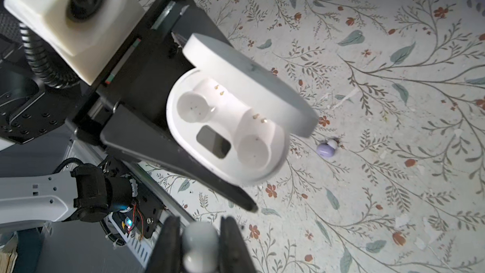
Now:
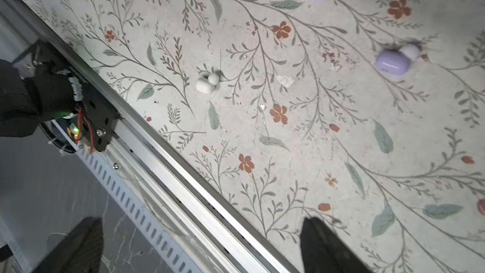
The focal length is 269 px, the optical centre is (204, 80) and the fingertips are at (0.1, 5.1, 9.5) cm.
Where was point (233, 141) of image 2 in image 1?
[244, 215]
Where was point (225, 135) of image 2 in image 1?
[239, 212]
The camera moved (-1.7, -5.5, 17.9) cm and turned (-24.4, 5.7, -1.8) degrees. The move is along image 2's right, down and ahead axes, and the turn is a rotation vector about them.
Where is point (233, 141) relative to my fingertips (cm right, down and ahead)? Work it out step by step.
In image 1: (244, 215)
Lens distortion: small, but non-square pixels can throw off triangulation
Depth ≈ 28.7 cm
Right of the camera ≈ 3.1 cm
Down from the camera ≈ 6.1 cm
From the fingertips = (right, down, depth) - fingertips = (3.1, 6.1, 28.7) - (0.1, 5.1, 9.5) = (3.0, 1.0, 19.2) cm
Would the fingertips close on that exact spot? no
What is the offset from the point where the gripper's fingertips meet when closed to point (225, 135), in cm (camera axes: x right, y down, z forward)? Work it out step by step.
In image 1: (239, 212)
Lens distortion: small, but non-square pixels can throw off triangulation
Depth ≈ 29.2 cm
Right of the camera ≈ 2.3 cm
Down from the camera ≈ 5.6 cm
From the fingertips = (right, down, depth) - fingertips = (2.3, 5.6, 29.2) - (0.1, 5.1, 9.5) = (2.2, 0.5, 19.7) cm
Would the fingertips close on that exact spot? no
